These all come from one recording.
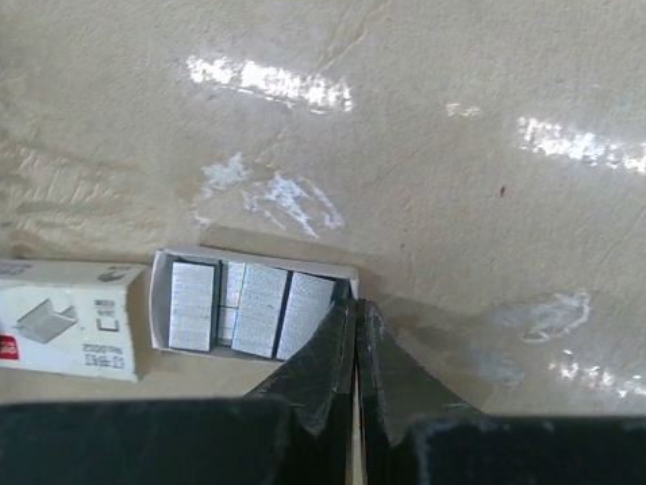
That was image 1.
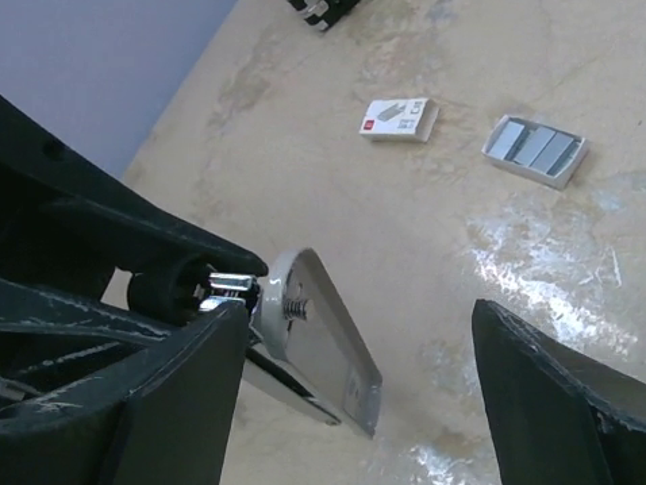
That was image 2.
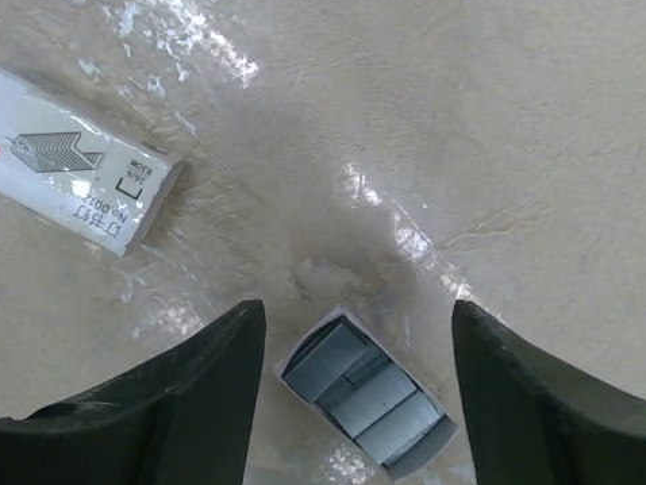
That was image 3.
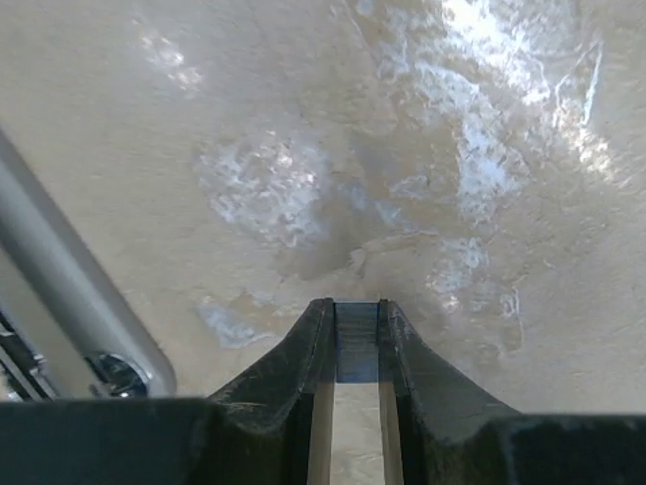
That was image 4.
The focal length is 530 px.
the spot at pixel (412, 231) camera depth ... 6.6 in
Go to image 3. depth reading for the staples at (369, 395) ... 6.6 in
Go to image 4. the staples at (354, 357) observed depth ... 6.0 in
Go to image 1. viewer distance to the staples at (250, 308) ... 6.0 in
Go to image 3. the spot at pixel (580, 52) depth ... 6.7 in
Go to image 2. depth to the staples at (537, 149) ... 12.0 in
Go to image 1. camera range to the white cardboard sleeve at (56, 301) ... 6.5 in
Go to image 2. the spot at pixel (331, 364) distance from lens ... 8.1 in
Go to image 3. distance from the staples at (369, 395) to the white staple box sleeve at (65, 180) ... 4.3 in
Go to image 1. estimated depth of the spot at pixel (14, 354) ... 6.8 in
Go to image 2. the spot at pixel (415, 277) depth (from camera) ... 13.3 in
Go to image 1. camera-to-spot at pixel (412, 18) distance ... 5.6 in
